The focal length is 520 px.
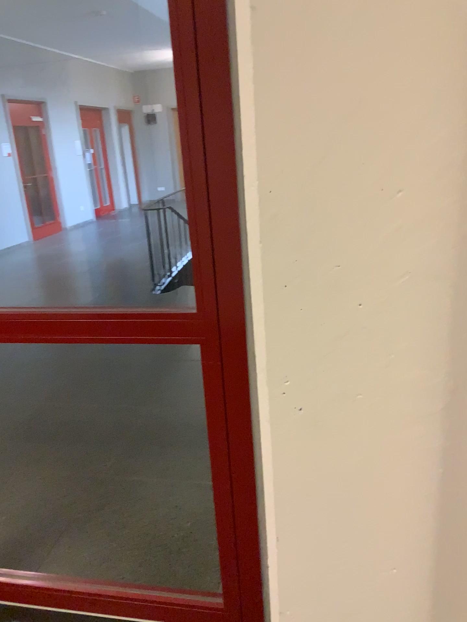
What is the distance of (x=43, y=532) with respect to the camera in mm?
2178

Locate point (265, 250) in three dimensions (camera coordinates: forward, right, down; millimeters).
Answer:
(640, 40, -67)

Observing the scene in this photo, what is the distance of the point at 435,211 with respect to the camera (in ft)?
1.92

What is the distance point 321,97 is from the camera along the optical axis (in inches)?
22.4

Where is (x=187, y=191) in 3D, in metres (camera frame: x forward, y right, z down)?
(1.30, -0.11, -0.28)

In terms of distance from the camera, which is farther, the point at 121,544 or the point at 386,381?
the point at 121,544

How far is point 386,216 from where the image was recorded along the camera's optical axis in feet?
1.97

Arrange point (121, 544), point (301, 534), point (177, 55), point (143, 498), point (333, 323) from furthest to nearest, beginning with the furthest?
point (143, 498), point (121, 544), point (177, 55), point (301, 534), point (333, 323)

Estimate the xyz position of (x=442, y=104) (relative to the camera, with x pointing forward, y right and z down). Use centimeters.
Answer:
(56, 23, -21)

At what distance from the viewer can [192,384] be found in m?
3.46

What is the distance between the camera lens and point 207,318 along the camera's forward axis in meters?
1.35

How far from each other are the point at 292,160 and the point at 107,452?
2.43 metres

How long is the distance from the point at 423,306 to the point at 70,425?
9.00 feet

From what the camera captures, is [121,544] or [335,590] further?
[121,544]

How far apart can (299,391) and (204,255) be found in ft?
2.21

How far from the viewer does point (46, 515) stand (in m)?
2.28

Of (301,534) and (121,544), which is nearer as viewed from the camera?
(301,534)

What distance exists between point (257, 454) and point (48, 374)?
3162 millimetres

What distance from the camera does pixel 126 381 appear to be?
3514 millimetres

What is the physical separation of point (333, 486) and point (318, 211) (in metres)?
0.38

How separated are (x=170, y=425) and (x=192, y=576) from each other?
3.69ft

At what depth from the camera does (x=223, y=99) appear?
3.82 ft

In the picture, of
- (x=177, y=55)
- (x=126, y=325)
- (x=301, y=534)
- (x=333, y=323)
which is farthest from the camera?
(x=126, y=325)
